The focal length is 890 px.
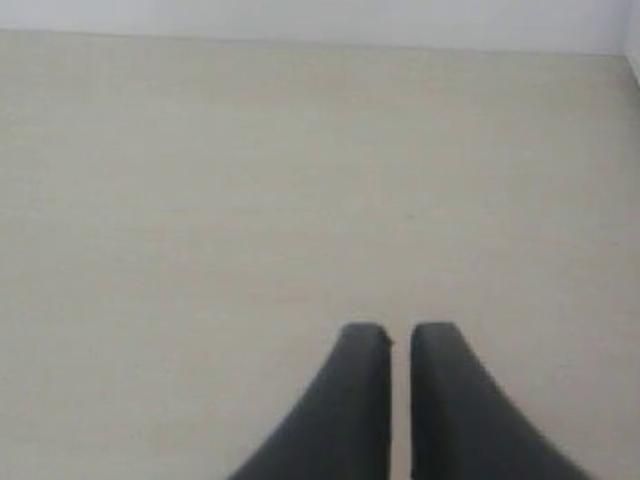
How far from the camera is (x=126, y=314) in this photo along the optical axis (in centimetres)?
40.5

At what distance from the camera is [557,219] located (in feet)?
1.523

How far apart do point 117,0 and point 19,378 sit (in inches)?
13.86

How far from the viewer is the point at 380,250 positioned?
17.40 inches

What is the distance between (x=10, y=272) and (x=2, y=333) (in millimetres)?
42

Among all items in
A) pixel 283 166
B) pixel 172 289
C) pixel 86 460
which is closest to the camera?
pixel 86 460

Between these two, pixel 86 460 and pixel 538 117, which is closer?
pixel 86 460

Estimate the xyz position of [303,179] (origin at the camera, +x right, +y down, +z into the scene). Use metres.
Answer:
(-0.009, -0.033, 0.496)

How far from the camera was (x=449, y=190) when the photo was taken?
487mm

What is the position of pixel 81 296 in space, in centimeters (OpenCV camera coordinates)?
(-10.6, 2.5, 41.6)

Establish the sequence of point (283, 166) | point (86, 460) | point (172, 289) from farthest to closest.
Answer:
point (283, 166) > point (172, 289) > point (86, 460)

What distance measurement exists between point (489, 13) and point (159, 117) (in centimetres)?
24.0

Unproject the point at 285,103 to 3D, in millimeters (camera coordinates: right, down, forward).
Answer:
(-22, -87, 571)

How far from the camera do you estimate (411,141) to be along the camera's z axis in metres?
0.531

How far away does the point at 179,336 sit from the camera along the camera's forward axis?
0.393 metres

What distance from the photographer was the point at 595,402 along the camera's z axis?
0.359 meters

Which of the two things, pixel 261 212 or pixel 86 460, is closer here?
pixel 86 460

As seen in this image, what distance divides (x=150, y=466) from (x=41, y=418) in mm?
50

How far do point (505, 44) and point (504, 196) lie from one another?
0.191 meters

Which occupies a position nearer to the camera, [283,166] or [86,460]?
[86,460]

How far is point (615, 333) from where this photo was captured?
0.393 metres

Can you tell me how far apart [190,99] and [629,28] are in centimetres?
29.8

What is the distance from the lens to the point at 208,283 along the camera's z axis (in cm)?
42.3
